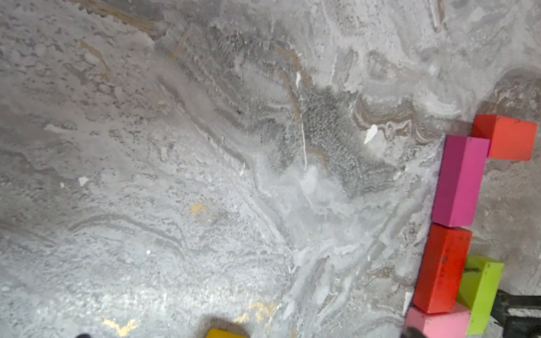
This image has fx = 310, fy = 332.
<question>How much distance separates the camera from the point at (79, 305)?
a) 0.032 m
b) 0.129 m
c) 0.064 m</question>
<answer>b</answer>
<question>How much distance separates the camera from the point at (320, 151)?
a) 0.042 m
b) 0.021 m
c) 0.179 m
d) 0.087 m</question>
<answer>c</answer>
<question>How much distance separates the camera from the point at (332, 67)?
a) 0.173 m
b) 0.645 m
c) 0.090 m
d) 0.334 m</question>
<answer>a</answer>
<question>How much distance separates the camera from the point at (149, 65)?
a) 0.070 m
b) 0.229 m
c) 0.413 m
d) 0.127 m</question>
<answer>d</answer>
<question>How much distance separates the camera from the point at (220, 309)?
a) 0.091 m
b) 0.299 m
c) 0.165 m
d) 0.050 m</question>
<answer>c</answer>
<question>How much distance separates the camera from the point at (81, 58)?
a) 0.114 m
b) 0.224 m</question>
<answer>a</answer>
